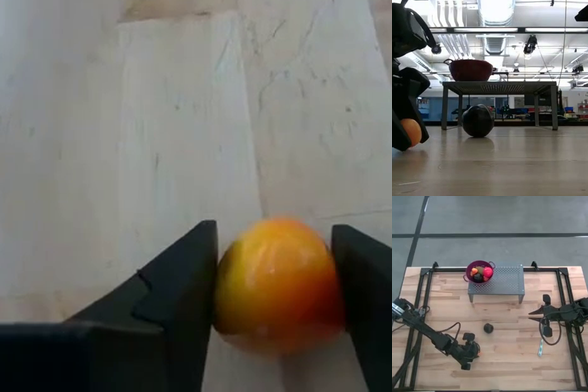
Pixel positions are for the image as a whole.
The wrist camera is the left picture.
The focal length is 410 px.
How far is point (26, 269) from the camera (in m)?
0.114
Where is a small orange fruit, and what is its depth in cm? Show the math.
Location: (275, 285)
Opposite edges: (280, 218), (280, 354)
Size in pixels = 354 − 218 = 136 px
True size ≈ 2.5 cm
Depth = focal length × true size ÷ size in pixels = 410 × 2.5 ÷ 136 = 7.5 cm
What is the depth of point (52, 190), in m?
0.122
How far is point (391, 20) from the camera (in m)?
0.138
